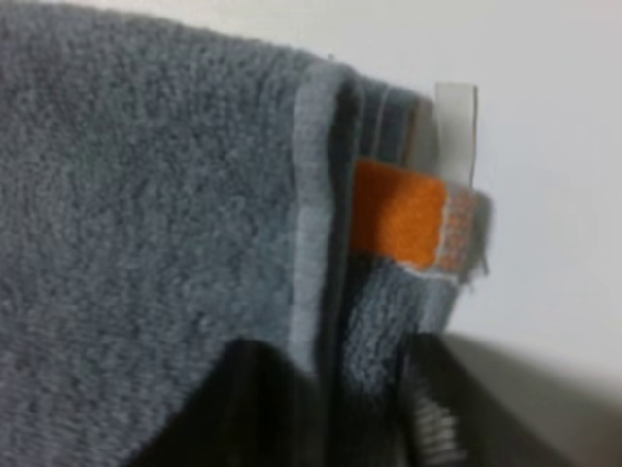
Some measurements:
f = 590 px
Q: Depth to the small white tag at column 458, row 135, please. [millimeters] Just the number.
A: 111
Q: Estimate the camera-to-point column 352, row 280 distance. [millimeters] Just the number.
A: 106
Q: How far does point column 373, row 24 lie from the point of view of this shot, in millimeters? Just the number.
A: 116
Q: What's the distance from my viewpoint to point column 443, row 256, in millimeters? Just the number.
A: 105
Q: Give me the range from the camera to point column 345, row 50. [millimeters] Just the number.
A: 117
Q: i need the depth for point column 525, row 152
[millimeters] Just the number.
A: 113
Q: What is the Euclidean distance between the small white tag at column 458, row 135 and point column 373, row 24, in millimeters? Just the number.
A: 28
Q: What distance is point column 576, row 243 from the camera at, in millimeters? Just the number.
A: 112
